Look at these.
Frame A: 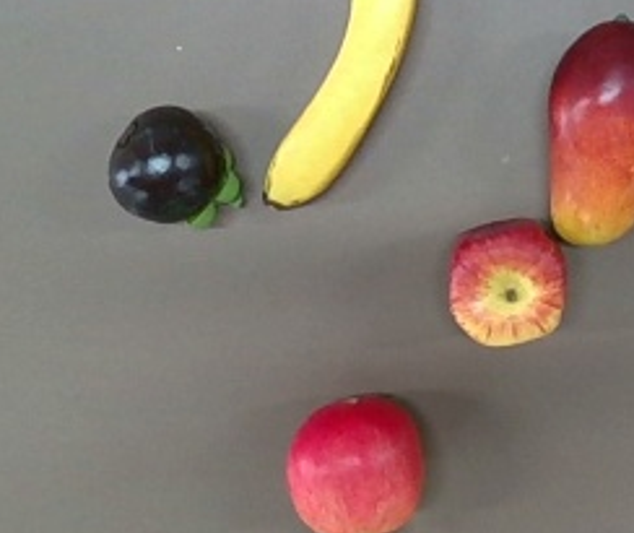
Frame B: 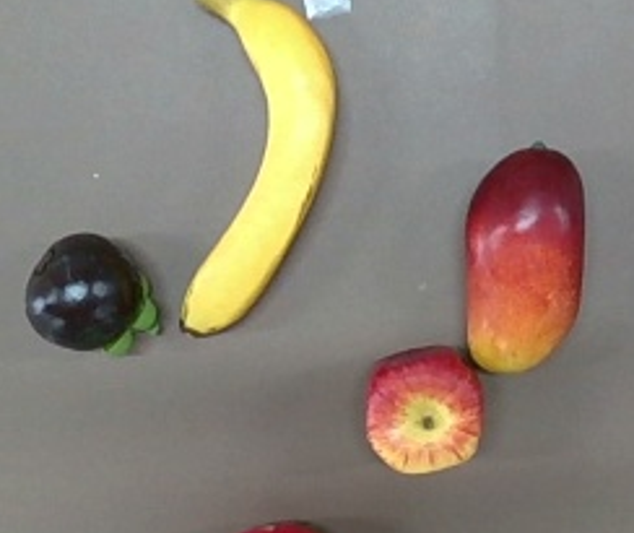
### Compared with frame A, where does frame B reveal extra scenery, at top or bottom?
Top

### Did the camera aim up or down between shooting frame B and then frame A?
Down

